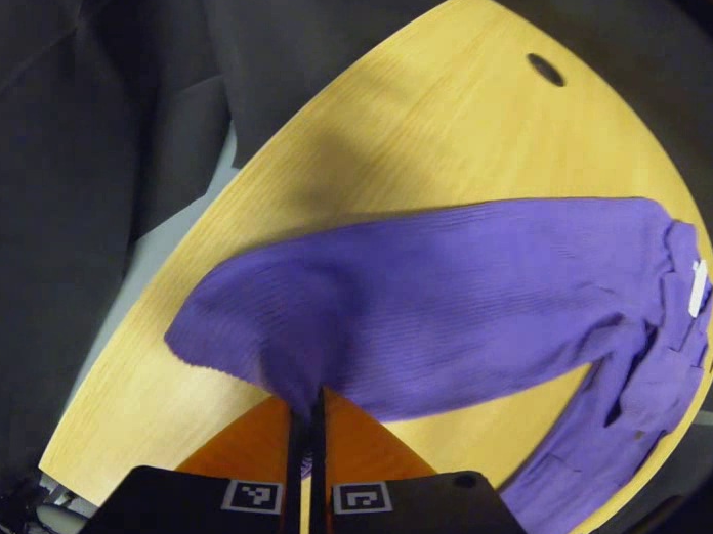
The distance between the lens and pixel x=278, y=311 is 14.7 centimeters.
distance from pixel x=142, y=411 to pixel x=487, y=113 is roughly 32.7 centimeters
The estimated depth of pixel x=142, y=411 from the camera is 12.9 centimeters.
